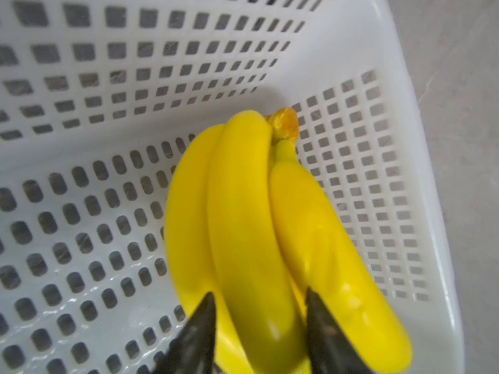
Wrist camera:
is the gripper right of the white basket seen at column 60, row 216 yes
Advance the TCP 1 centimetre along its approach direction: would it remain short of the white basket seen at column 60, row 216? yes
